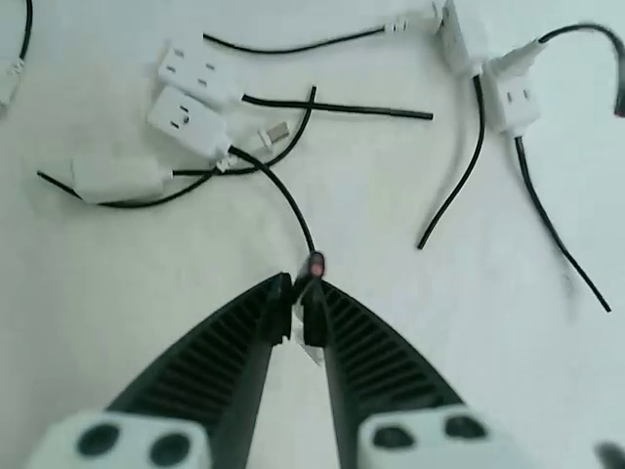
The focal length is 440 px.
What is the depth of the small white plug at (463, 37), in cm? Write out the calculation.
True size ≈ 2.9 cm
Opposite edges: (443, 42), (484, 32)
Size in the image = √((484 − 443)² + (42 − 32)²) = 42 px
Distance = focal length × true size ÷ size in the image = 440 × 2.9 ÷ 42 = 30.4 cm
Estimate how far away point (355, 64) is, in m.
0.32
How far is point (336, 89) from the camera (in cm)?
31.8
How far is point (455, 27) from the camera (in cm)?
29.8
